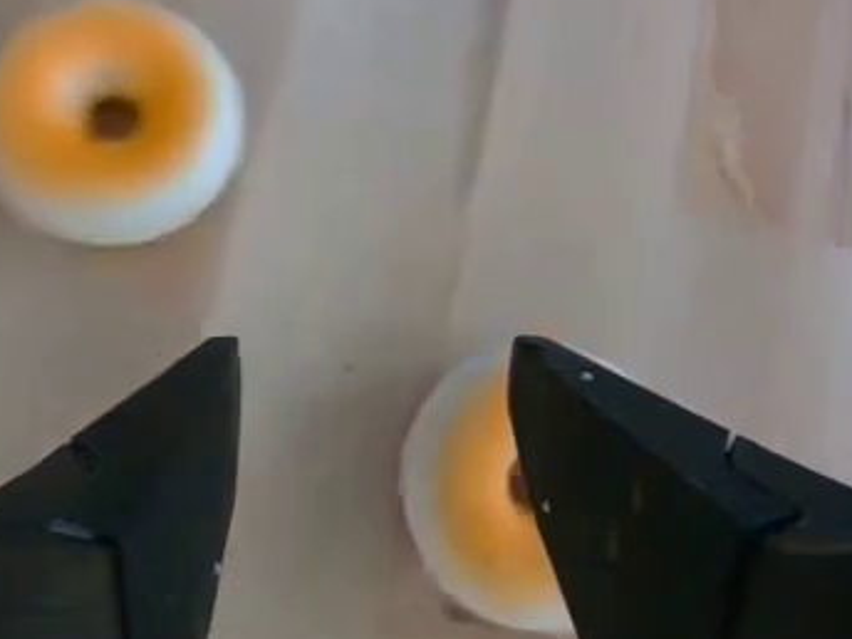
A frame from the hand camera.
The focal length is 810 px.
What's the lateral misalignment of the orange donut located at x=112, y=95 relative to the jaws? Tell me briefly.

4.8 cm to the left, approximately.

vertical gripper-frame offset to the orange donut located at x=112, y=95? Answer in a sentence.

Offset is 2.9 cm up.

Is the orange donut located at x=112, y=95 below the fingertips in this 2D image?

No.

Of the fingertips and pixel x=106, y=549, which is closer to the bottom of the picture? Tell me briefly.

Pixel x=106, y=549 is nearer the bottom of the picture than the fingertips.

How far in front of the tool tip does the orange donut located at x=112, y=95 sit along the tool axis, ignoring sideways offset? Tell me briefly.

Close to 5.3 cm.

